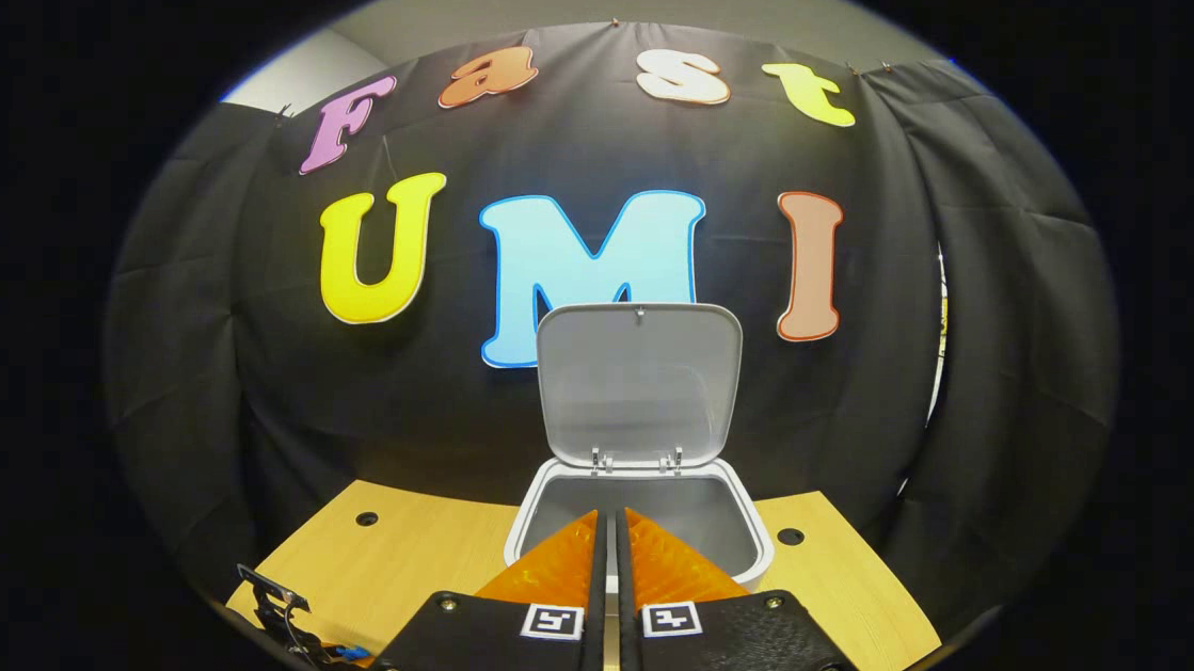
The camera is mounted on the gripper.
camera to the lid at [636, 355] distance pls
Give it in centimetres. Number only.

30.7

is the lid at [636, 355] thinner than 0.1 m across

No

